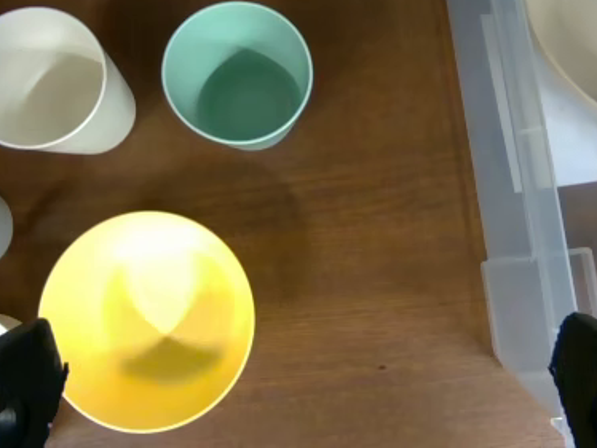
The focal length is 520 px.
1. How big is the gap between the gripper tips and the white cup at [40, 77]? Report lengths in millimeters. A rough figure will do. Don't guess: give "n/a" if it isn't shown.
approximately 297 mm
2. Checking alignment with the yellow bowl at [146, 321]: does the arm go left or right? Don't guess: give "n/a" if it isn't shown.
left
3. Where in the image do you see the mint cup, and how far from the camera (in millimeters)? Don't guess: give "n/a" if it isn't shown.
[238, 75], 351 mm
